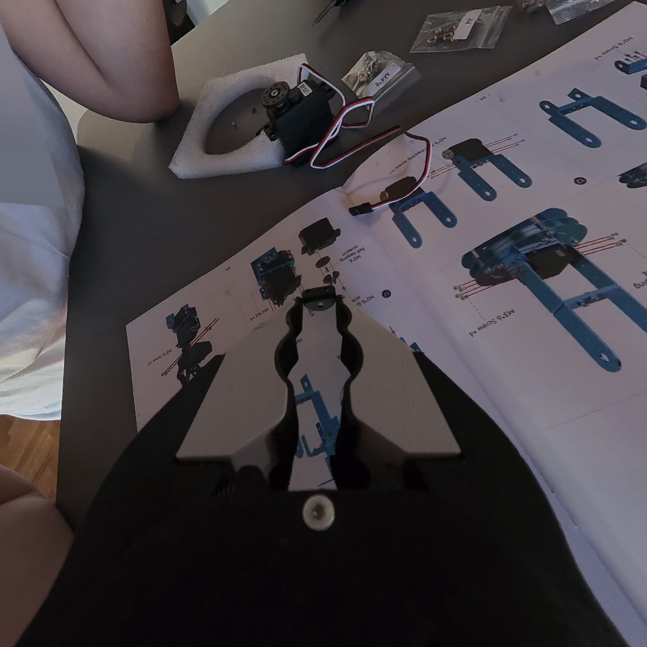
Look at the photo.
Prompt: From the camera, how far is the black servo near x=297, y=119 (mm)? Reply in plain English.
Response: It's roughly 190 mm from the lens.

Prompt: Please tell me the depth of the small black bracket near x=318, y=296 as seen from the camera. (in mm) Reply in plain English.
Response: Around 147 mm.

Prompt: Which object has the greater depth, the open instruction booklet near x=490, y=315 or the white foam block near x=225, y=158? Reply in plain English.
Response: The white foam block sits farther back.

